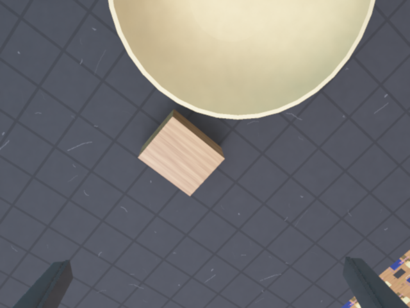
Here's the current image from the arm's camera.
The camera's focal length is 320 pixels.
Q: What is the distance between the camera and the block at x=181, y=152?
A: It's 11.5 inches away.
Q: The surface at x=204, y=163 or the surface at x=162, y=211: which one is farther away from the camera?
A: The surface at x=162, y=211 is further away.
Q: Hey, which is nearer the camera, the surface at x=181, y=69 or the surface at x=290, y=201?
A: That's the surface at x=181, y=69.
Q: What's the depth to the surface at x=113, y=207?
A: Around 13.4 inches.
